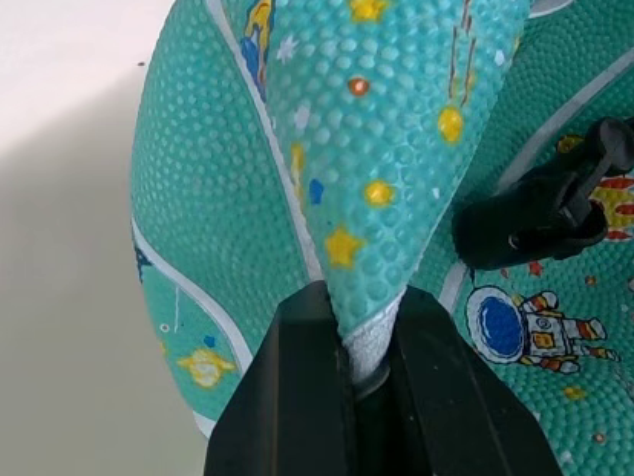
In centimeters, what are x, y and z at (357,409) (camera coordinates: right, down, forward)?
(0.5, 2.1, 7.3)

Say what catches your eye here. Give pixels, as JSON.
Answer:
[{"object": "needle", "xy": [547, 202]}]

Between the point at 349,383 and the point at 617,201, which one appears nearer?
the point at 349,383

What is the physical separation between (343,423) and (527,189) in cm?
9.3

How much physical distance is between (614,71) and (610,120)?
0.104 feet

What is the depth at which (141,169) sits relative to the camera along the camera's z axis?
12.2 centimetres

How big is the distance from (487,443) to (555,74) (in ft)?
0.420

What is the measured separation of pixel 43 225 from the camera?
0.735 feet

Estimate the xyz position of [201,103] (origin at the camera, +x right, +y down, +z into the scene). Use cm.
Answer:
(-2.1, -2.4, 10.6)

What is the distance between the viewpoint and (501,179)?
0.527 ft

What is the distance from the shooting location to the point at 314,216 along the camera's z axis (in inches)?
2.83

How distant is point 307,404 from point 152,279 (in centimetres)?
7.7

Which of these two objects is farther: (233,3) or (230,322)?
(230,322)

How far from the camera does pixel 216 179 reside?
0.358 feet

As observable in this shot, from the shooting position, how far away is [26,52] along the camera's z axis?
0.281 metres

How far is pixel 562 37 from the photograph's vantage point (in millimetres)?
161

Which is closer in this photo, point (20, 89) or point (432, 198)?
point (432, 198)

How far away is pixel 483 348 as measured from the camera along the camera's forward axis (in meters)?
0.141
